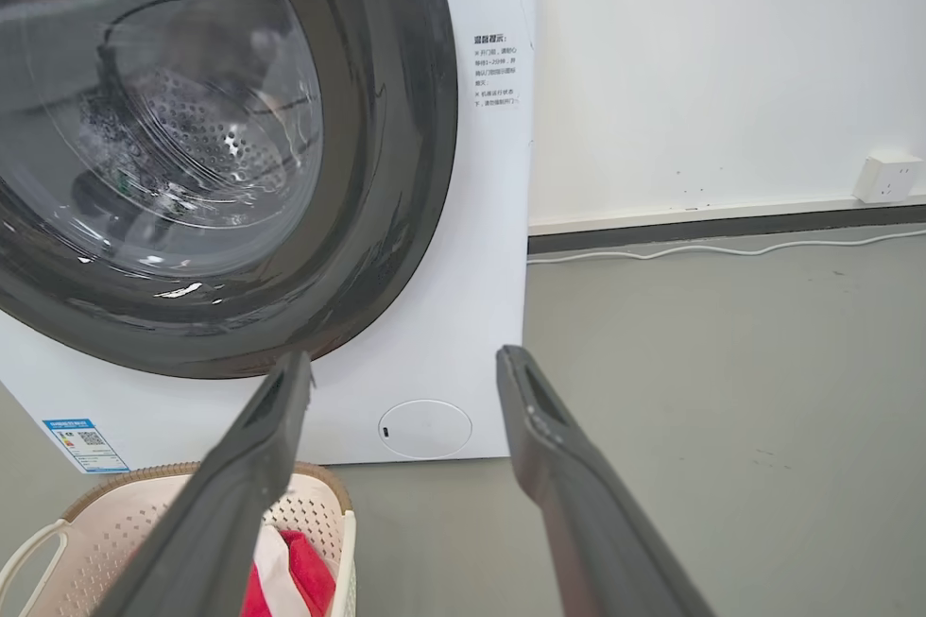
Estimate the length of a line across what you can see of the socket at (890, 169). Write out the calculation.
True span ≈ 11.1 cm
Endpoints: (876, 203), (899, 150)
Apparent span = √((899 - 876)² + (203 - 150)²) = 58 px
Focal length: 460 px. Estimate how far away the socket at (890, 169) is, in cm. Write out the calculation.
Distance = focal length × true span / apparent span = 460 × 11.1 / 58 = 88.0 cm
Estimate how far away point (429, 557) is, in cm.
52.6
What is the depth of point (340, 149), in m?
0.338
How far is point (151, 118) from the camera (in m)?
0.397
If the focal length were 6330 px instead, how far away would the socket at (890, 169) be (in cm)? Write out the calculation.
Distance = focal length × true span / apparent span = 6330 × 11.1 / 58 = 1211.4 cm
